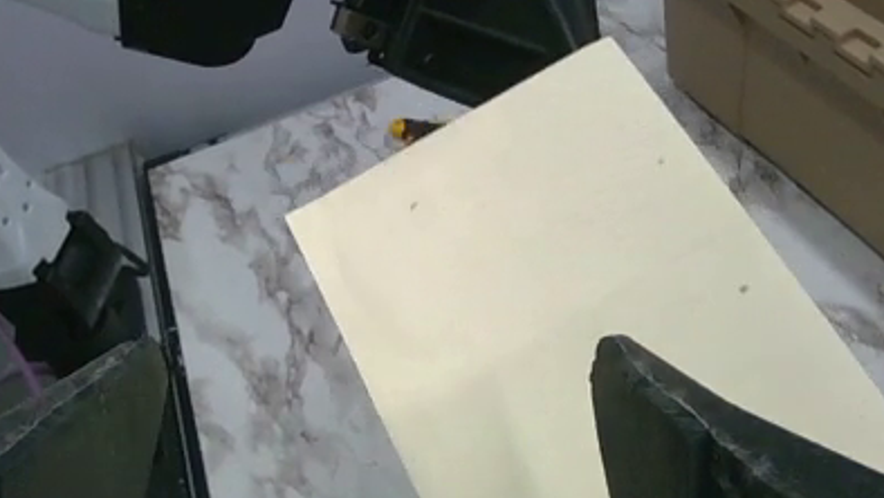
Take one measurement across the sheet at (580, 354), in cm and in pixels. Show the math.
True size ≈ 10.7 cm
Edge pixels: (402, 455), (770, 247)
Size in the image = sqrt((770 - 402)^2 + (455 - 247)^2) = 423 px
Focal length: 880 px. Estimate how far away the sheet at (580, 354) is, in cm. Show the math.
Depth = focal length * true size / size in the image = 880 * 10.7 / 423 = 22.3 cm
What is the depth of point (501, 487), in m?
0.218
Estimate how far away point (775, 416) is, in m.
0.210
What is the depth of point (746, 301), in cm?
22.0
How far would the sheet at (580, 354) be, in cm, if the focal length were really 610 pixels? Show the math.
Depth = focal length * true size / size in the image = 610 * 10.7 / 423 = 15.4 cm
